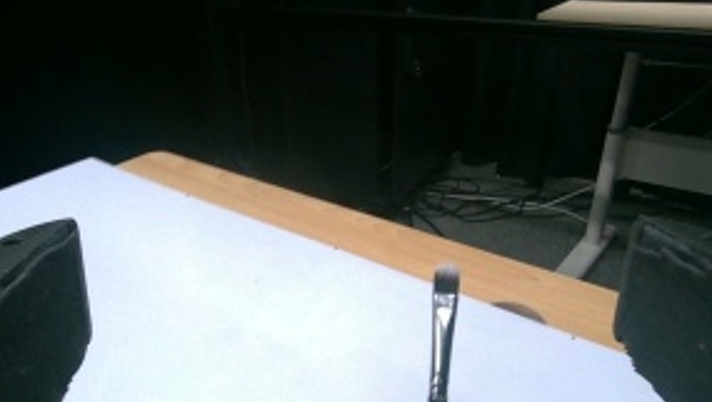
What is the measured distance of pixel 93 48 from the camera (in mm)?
1242

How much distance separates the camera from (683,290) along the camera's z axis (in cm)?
7.9

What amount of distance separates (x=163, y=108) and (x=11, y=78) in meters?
0.44

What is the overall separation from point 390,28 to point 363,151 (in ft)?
1.84

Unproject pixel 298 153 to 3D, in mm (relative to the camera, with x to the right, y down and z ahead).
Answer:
(-198, -160, 1826)

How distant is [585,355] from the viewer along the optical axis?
37.0 centimetres

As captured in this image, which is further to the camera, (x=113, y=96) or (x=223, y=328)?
(x=113, y=96)

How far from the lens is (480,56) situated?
204.8 cm

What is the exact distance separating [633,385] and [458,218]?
1.56 meters

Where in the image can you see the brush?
[440,388]

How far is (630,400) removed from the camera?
0.34 meters

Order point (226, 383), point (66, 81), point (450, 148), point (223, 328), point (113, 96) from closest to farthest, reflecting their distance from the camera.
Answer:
point (226, 383) < point (223, 328) < point (66, 81) < point (113, 96) < point (450, 148)

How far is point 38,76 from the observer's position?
44.69 inches

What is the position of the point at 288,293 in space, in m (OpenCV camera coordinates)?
(-0.054, 0.073, 0.425)

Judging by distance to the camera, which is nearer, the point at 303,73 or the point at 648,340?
the point at 648,340

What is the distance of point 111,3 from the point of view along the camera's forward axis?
1254mm

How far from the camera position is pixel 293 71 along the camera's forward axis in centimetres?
169.5

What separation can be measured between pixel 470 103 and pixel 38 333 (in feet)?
7.09
